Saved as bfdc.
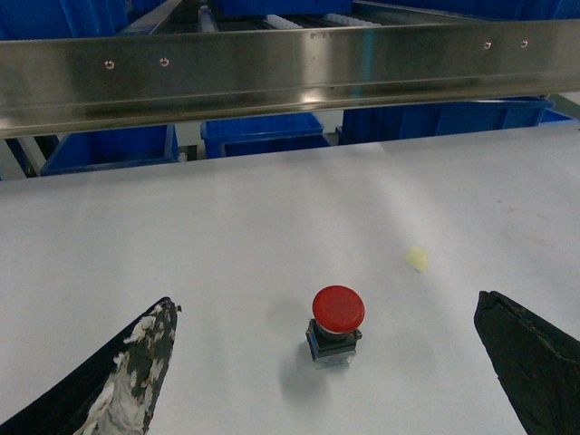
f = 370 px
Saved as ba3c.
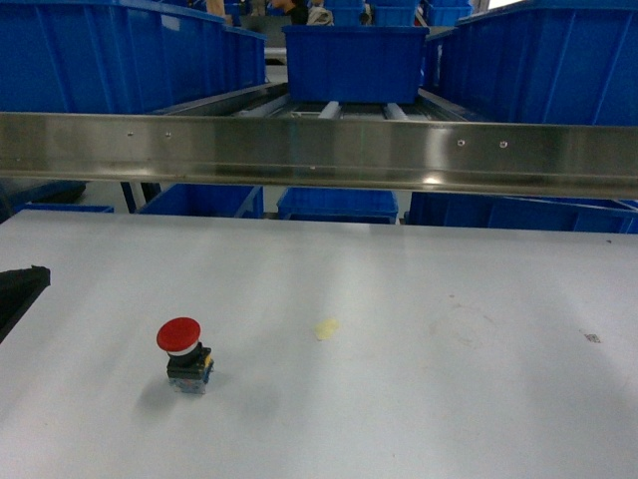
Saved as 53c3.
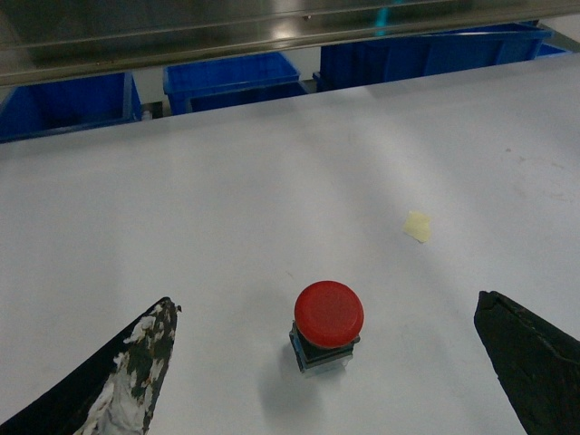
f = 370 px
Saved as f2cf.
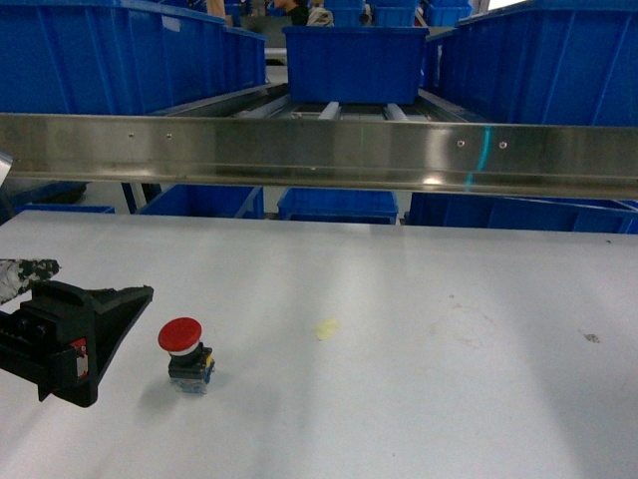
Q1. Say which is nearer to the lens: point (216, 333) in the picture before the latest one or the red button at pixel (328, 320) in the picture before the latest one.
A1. the red button at pixel (328, 320) in the picture before the latest one

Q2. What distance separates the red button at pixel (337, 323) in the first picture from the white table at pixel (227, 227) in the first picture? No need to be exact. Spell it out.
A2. eight inches

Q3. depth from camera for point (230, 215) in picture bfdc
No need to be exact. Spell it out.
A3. seventeen inches

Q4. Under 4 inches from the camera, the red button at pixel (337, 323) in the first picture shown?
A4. no

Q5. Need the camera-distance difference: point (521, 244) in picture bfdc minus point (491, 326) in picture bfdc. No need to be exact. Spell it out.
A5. thirteen inches

